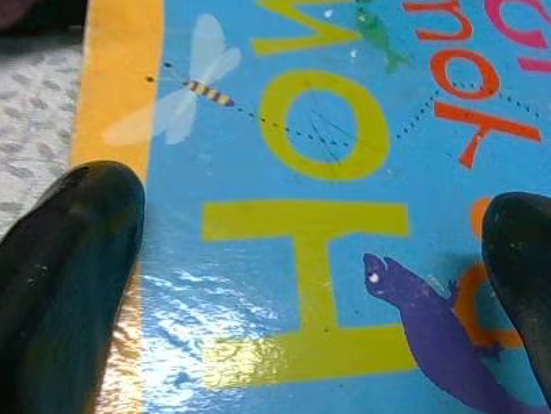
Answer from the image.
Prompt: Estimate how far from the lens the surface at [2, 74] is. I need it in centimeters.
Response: 12.1 centimeters

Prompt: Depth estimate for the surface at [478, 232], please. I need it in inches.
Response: 4.7 inches

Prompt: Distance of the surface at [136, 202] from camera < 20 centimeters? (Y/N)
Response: Y

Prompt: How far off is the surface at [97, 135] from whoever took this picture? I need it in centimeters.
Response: 11.2 centimeters

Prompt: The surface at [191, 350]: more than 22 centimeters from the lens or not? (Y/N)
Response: N

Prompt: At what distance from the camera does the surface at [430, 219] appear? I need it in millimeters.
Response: 120 millimeters

